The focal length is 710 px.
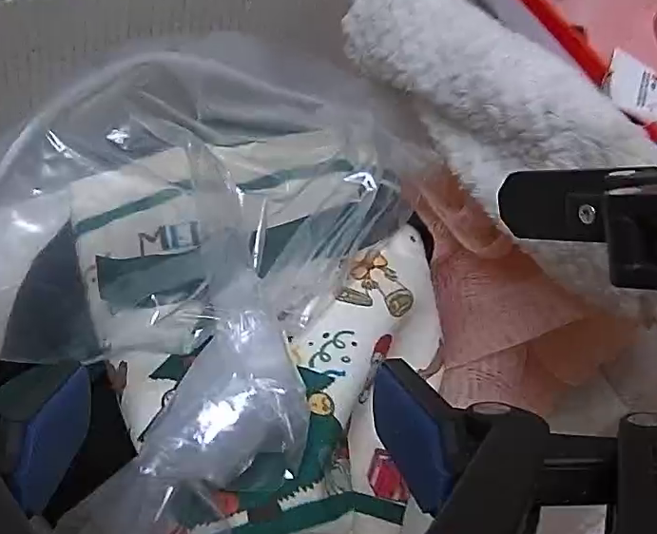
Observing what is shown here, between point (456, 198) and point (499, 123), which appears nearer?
point (499, 123)

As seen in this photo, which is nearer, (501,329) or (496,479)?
(496,479)

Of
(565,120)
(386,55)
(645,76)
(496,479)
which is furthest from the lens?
(645,76)

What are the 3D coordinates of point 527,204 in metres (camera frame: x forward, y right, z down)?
(0.191, 0.055, -0.016)

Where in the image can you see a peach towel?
[488, 323]

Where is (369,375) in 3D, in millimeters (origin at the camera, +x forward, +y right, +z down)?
(201, 12, 31)

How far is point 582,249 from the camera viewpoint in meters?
0.202

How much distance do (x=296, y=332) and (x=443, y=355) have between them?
0.229ft

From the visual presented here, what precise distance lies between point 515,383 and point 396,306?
0.217 ft

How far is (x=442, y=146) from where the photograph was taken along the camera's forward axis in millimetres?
244

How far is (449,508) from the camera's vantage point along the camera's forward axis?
3.08 inches

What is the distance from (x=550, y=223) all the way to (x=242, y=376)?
0.090 meters

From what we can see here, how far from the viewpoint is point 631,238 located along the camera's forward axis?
14.3cm

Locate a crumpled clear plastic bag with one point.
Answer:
(145, 190)

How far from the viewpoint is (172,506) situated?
161 millimetres

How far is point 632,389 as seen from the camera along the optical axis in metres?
0.281

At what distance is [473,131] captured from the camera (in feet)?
0.773

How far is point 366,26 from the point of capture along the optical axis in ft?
0.802

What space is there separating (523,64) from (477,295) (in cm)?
8.2
